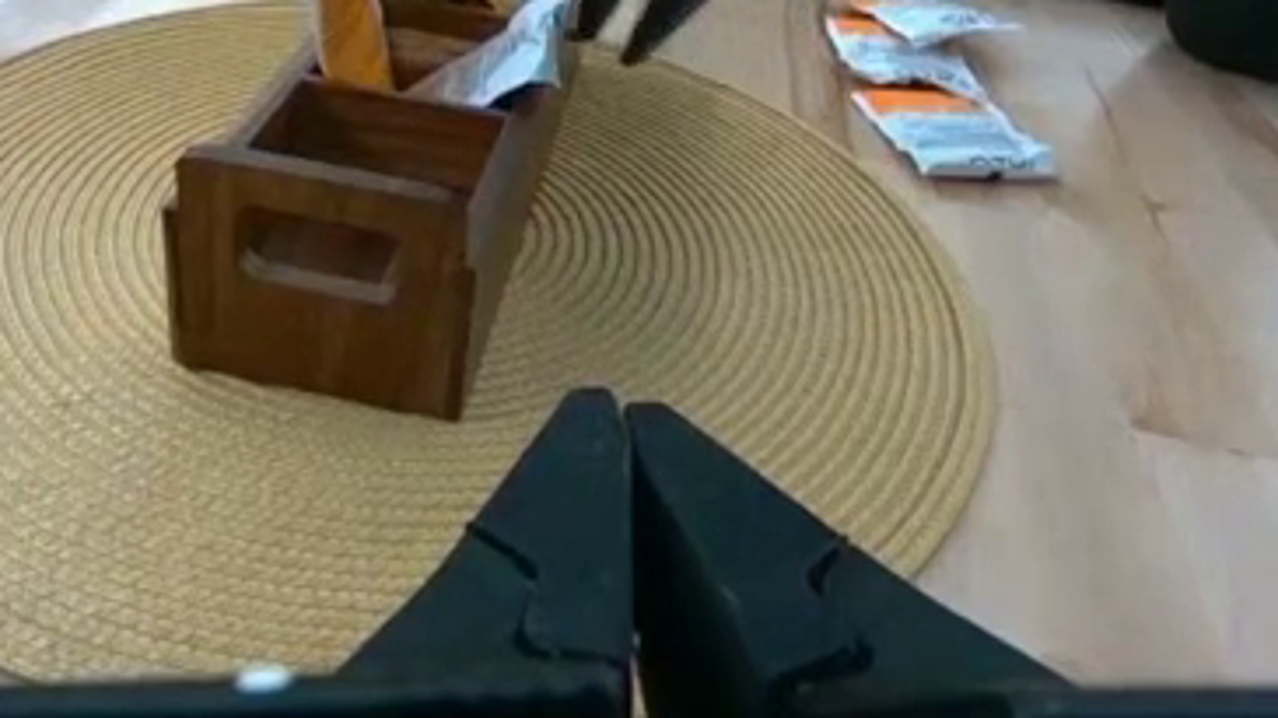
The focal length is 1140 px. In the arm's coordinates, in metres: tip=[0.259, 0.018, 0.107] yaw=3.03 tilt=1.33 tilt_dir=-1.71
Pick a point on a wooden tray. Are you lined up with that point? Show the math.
Wooden tray: at (355, 239)
Where the gripper would land if lowered straight down: below the picture
Error right in the picture ≈ -0.045 m
Error up in the picture ≈ 0.155 m
Picture right, in the arm's axes = (cos(yaw), sin(yaw)) = (cos(3.03), sin(3.03)) = (-0.994, 0.111)
Picture up, in the arm's axes = (-sin(yaw), cos(yaw)) = (-0.111, -0.994)
Move = error right × picture right + error up × picture up = -0.045 × (-0.994, 0.111) + 0.155 × (-0.111, -0.994) = (0.028, -0.159) m
Target = tip + move = (0.259, 0.018) + (0.028, -0.159) = (0.287, -0.141) m
Distance to move = √(0.028² + (-0.159)²) = 0.161 m
Lined up (within 0.02 m)? 0.161 ≥ 0.02, so no
